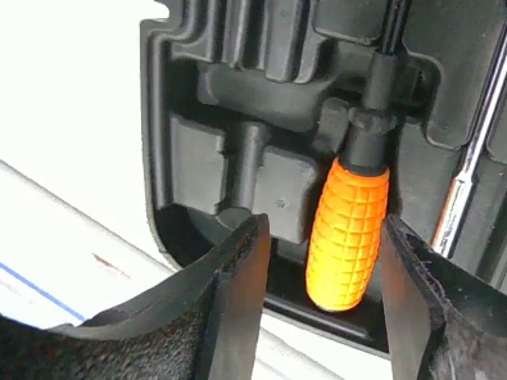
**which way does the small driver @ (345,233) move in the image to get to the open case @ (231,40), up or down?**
Up.

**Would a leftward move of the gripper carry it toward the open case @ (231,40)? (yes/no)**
Yes.

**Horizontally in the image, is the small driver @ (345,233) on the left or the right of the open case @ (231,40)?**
Right.

